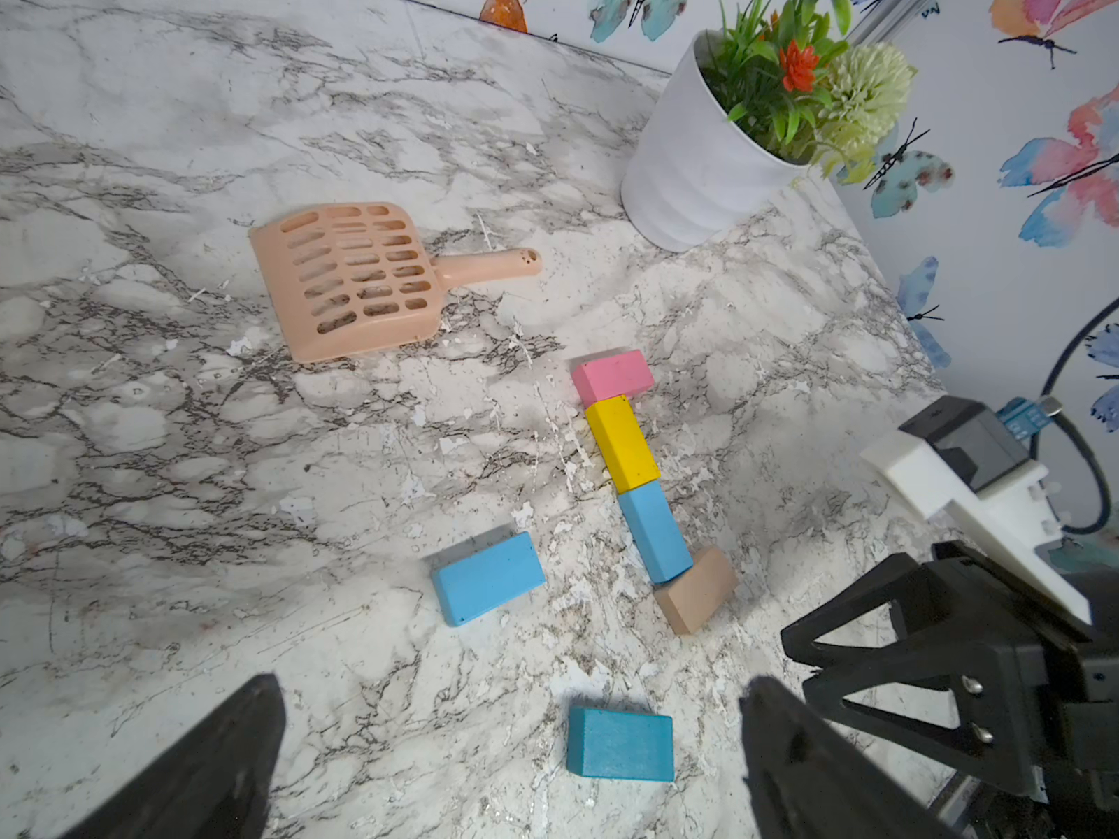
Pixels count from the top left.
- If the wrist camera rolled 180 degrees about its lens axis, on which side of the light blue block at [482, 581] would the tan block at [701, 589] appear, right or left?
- left
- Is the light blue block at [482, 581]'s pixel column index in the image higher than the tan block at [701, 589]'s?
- no
